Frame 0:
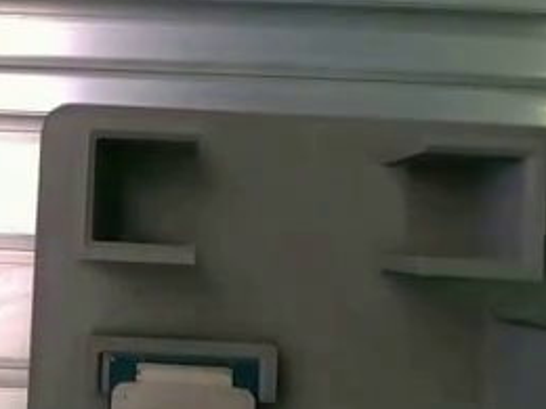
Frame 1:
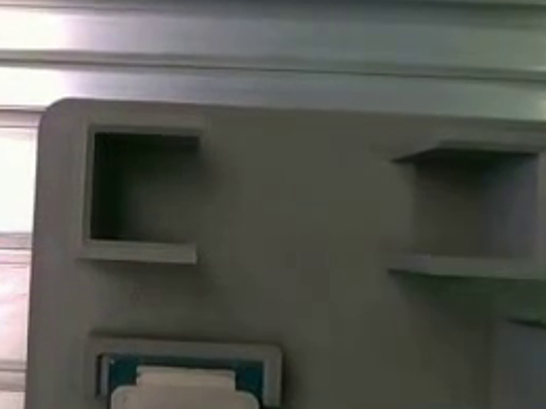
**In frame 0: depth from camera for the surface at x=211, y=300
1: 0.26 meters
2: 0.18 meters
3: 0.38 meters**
1

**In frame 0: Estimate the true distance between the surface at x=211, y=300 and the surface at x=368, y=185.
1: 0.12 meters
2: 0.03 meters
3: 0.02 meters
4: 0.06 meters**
4

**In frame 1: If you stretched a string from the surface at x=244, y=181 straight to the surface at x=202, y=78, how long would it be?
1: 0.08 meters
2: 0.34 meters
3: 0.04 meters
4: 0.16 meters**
3

